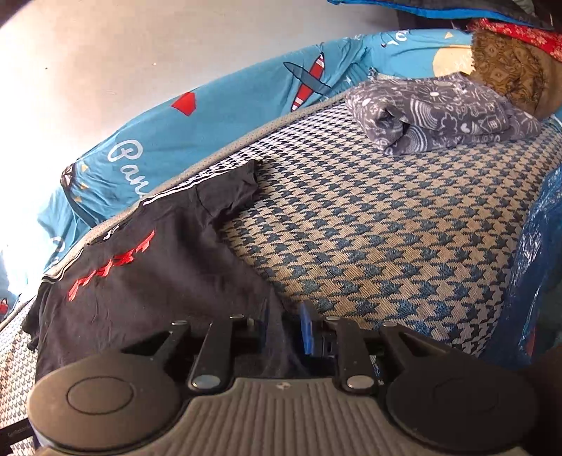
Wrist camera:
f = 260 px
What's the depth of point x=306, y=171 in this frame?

roughly 367 mm

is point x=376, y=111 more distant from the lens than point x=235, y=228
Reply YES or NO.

NO

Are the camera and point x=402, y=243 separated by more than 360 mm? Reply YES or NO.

NO

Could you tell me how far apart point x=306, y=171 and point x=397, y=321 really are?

roughly 256 mm

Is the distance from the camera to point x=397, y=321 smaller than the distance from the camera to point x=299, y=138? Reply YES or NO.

YES

